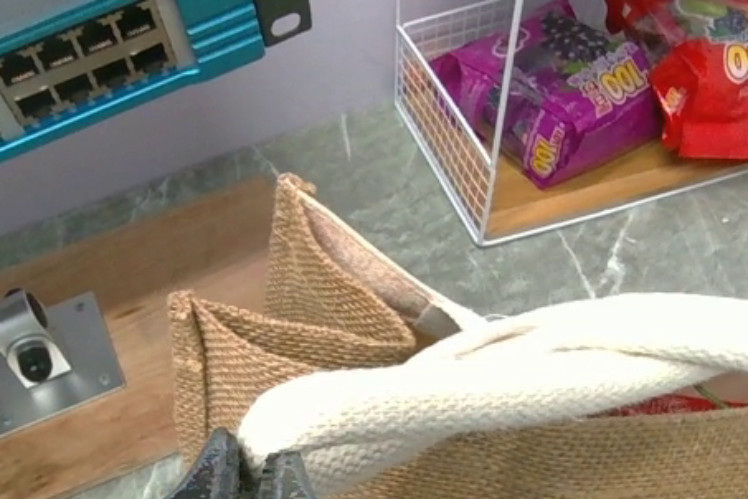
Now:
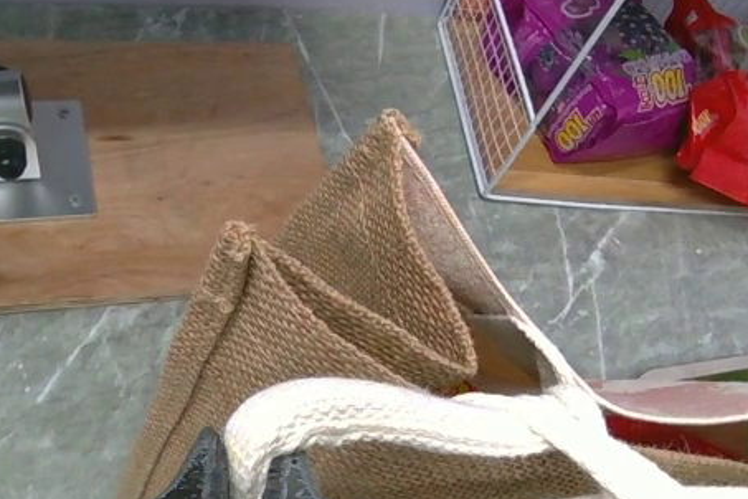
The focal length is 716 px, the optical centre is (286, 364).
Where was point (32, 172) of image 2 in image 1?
[61, 368]
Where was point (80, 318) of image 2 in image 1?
[132, 481]
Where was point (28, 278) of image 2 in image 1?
[80, 460]
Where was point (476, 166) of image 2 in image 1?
[464, 219]
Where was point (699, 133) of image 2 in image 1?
[673, 111]
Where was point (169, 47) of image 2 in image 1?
[158, 217]
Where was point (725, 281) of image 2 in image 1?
out of view
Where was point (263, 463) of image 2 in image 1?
moved
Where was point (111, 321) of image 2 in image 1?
[160, 475]
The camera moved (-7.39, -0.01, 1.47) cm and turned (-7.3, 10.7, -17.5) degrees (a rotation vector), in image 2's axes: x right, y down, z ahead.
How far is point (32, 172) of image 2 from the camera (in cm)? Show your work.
In image 1: (61, 368)
Lens distortion: small
Without the rotation = (61, 368) rotated by (7.3, -10.7, 17.5) degrees = (-74, 178)
Shift in x = -74 - 32 = -106 px
Pixels from centre = -74 - 286 = -360 px
Depth = (focal length * move right - pixels from centre * move ahead) / shift = (716 * (-7.39) - (-360) * 1.47) / (-106) = (-5291.24 - (-529.2)) / (-106) = -4762.04 / (-106) = 44.9 cm
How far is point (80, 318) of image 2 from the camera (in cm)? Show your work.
In image 1: (132, 481)
Lens distortion: small
Without the rotation = (132, 481) rotated by (7.3, -10.7, 17.5) degrees = (-28, 319)
Shift in x = -28 - 80 = -108 px
Pixels from centre = -28 - 286 = -314 px
Depth = (focal length * move right - pixels from centre * move ahead) / shift = (716 * (-7.39) - (-314) * 1.47) / (-108) = (-5291.24 - (-461.58)) / (-108) = -4829.66 / (-108) = 44.7 cm
